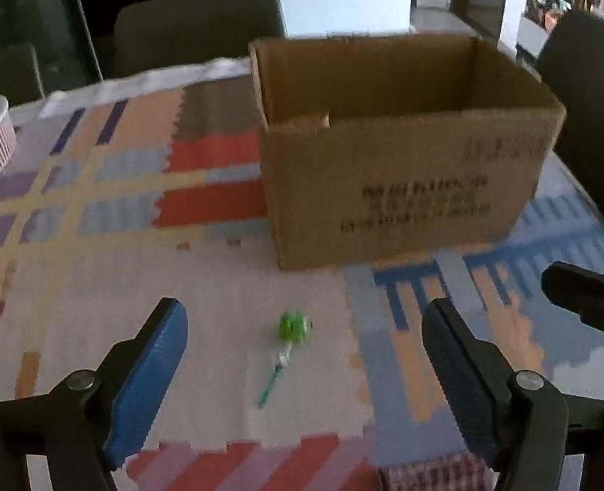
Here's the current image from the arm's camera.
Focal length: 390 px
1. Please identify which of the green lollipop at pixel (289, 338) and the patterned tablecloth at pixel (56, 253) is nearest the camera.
The green lollipop.
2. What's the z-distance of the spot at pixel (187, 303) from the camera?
Around 0.319 meters.
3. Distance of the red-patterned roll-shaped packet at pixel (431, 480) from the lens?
Around 0.212 meters.
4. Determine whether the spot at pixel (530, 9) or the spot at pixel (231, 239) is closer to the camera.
The spot at pixel (231, 239).
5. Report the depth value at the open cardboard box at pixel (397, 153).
Around 0.241 meters.
